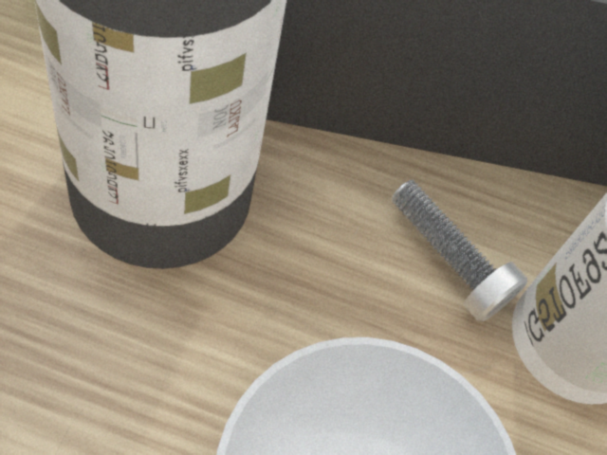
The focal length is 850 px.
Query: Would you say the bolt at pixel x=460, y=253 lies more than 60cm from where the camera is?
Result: No
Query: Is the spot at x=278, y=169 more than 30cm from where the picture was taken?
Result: Yes
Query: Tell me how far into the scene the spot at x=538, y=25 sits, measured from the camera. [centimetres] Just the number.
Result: 36.7
